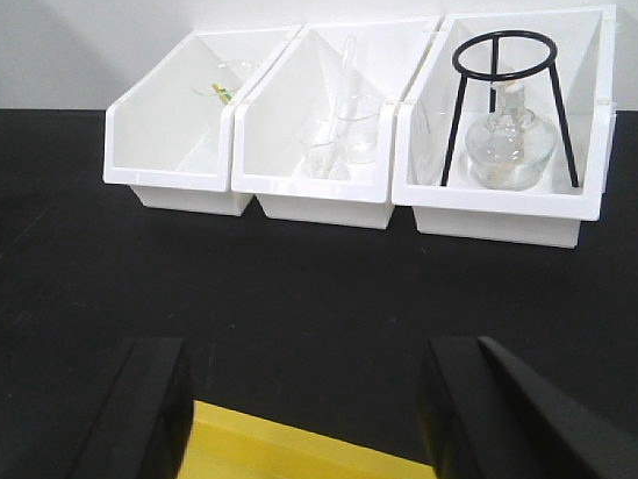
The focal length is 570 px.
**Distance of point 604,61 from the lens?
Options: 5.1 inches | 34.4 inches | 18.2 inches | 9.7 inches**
18.2 inches

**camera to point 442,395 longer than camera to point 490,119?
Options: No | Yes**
No

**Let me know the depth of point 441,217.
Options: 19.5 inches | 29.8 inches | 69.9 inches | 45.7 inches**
19.5 inches

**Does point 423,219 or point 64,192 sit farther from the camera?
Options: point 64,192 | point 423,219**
point 64,192

